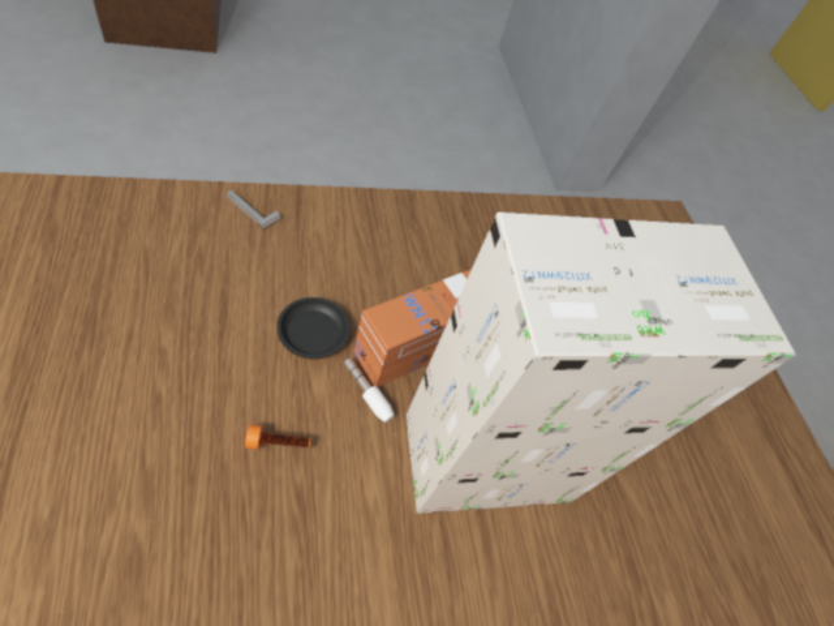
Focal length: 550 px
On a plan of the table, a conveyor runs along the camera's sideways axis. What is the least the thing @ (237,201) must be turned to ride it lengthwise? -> 41°
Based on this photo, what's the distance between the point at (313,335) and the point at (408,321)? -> 0.08 m
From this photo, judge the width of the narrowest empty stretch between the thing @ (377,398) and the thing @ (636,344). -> 0.01 m
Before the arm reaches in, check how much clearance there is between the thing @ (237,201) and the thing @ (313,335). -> 0.08 m
